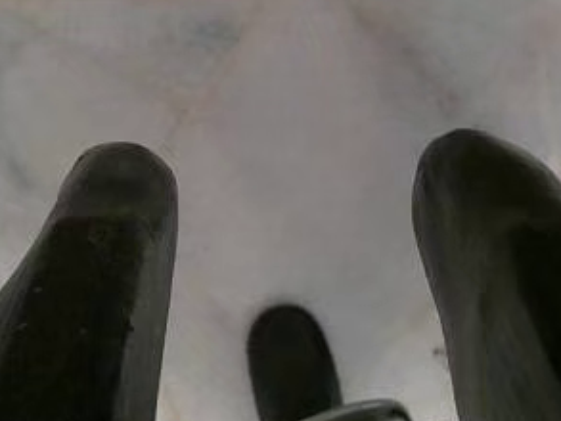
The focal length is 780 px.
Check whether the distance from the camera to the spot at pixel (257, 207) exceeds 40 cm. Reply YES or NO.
YES

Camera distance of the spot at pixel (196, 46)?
approximately 67.9 cm

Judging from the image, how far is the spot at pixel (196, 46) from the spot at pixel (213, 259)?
approximately 18.9 cm

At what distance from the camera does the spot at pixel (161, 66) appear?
approximately 67.7 cm

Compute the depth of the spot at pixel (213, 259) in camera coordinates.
approximately 67.3 cm

